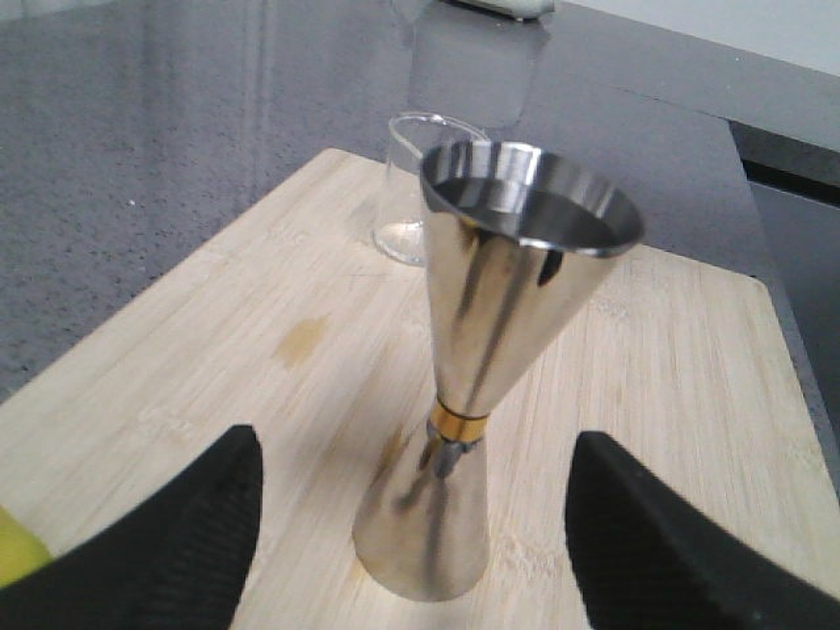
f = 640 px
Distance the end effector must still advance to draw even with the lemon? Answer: Close to 1.4 cm.
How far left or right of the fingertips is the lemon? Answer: 8.4 cm to the left, approximately.
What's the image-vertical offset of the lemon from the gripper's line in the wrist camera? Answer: Should be 3.0 cm down.
